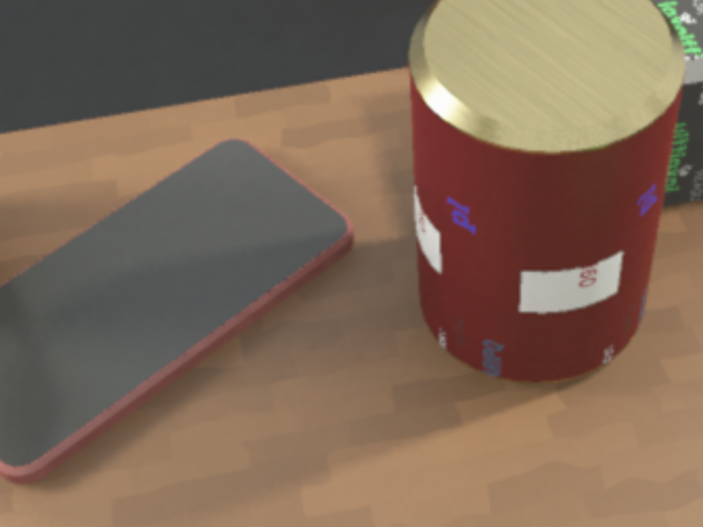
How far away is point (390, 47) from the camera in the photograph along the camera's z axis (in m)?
1.57

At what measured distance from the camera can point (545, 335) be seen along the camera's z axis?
1.313 feet

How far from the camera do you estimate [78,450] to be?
1.370 ft

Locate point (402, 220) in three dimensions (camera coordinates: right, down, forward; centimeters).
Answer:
(1.8, -1.5, 47.2)

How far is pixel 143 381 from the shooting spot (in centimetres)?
42.5

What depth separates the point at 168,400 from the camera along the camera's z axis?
0.43 metres

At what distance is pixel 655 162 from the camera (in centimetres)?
36.3

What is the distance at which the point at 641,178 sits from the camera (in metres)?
0.36

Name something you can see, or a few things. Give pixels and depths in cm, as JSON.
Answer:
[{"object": "can", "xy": [540, 166], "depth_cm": 34.6}]

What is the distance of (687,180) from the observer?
45.9cm
